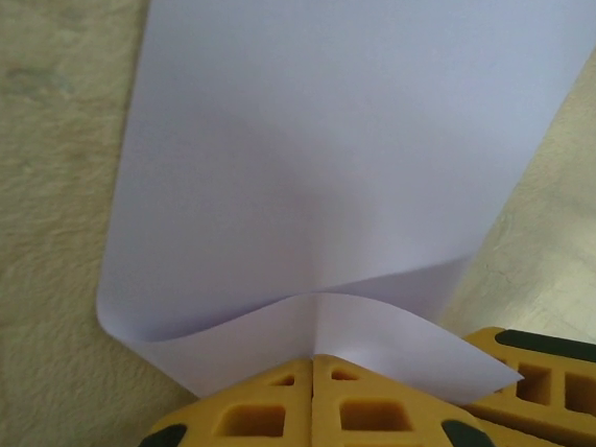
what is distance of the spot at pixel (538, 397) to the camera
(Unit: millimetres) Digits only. 103
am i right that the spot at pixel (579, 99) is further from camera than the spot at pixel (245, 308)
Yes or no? Yes
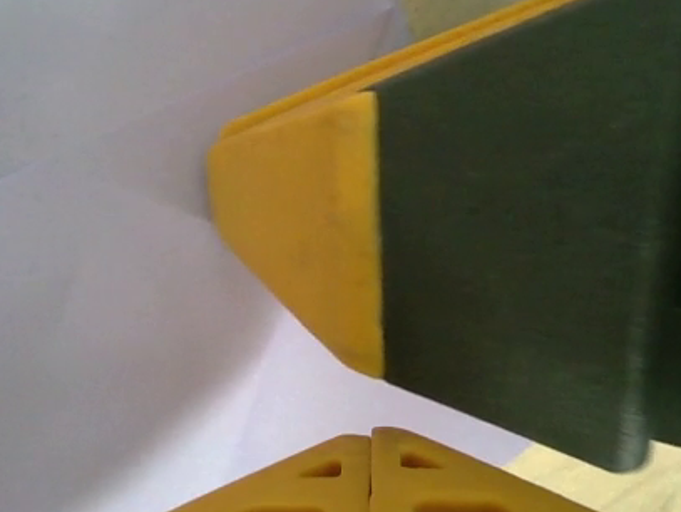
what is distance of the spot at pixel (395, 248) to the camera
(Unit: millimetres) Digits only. 75
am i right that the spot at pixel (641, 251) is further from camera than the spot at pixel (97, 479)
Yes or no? No
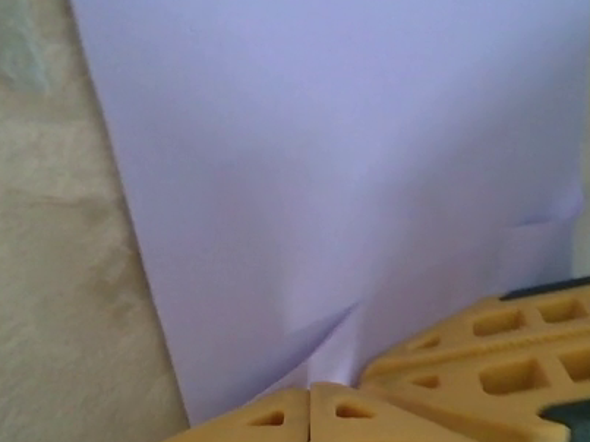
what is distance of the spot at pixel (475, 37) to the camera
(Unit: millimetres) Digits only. 97
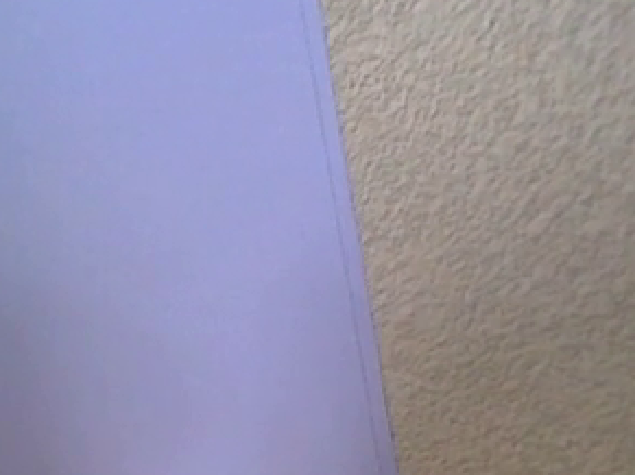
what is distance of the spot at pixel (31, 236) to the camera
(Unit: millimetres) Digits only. 93
